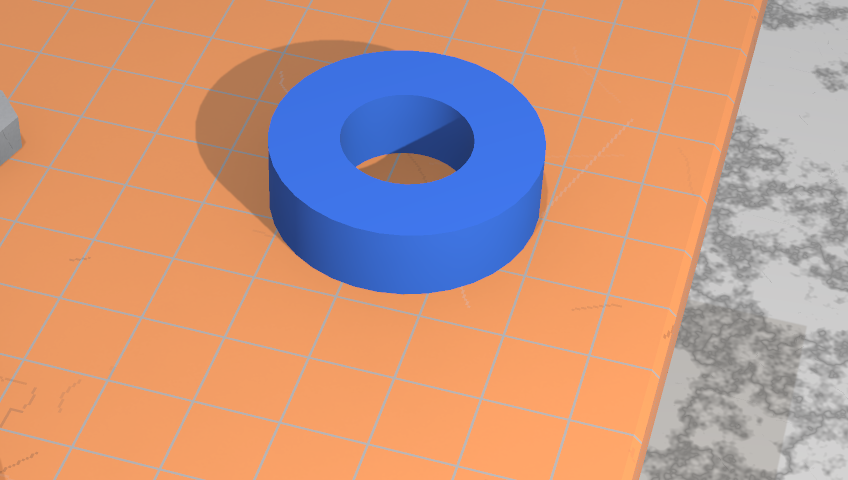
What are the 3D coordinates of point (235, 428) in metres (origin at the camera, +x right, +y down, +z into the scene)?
(-0.041, 0.041, 0.438)

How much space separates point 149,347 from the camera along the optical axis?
1.491 ft

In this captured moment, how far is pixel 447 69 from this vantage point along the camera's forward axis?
1.634 feet

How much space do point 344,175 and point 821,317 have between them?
1.197 m

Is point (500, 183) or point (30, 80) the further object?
point (30, 80)

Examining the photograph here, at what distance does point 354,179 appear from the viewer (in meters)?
0.468

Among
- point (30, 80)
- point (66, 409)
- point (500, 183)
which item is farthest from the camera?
point (30, 80)

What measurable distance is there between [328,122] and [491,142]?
3.9cm

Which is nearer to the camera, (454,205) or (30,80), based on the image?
(454,205)

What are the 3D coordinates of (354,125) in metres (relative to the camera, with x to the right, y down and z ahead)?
(-0.017, -0.028, 0.489)

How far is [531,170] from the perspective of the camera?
0.473m

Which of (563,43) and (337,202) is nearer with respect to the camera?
(337,202)

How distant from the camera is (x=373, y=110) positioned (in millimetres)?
491

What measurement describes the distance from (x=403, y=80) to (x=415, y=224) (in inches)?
2.00

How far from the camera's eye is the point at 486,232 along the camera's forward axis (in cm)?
46.3

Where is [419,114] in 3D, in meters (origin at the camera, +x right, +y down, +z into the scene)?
(-0.001, -0.031, 0.495)

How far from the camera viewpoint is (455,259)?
1.523ft

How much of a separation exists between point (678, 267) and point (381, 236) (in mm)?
74

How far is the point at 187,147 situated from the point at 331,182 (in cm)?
5.2

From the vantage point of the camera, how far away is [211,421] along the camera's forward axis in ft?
1.442

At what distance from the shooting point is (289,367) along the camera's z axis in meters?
0.452

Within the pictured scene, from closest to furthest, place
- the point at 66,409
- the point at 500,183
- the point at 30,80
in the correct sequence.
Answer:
the point at 66,409, the point at 500,183, the point at 30,80
